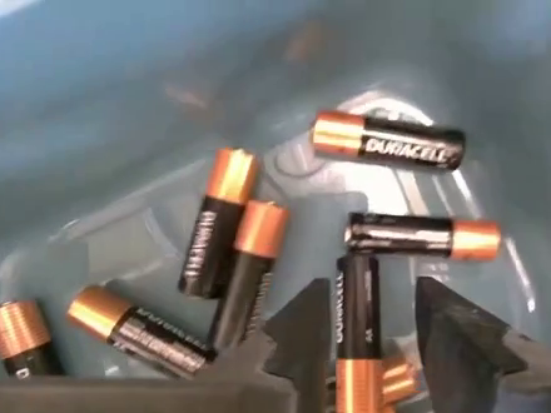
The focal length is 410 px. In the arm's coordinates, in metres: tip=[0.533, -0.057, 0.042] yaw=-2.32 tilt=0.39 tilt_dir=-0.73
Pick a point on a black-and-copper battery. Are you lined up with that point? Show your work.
Black-and-copper battery: pixel (355, 337)
Spot straight below the gripper: (364, 291)
Offset right in the image: about -0.003 m
Offset up in the image: about -0.013 m
Image right, in the arm's axes = (cos(yaw), sin(yaw)) = (cos(-2.32), sin(-2.32)) = (-0.681, -0.732)
Image up, in the arm's axes = (-sin(yaw), cos(yaw)) = (0.732, -0.681)
Move = offset right * image right + offset up * image up = -0.003 * (-0.681, -0.732) + (-0.013) * (0.732, -0.681) = (-0.007, 0.011) m
Target = tip + move = (0.533, -0.057) + (-0.007, 0.011) = (0.526, -0.046) m
Length of the move = sqrt((-0.007)^2 + 0.011^2) = 0.013 m
Lined up (within 0.02 m)? 0.013 < 0.02, so yes
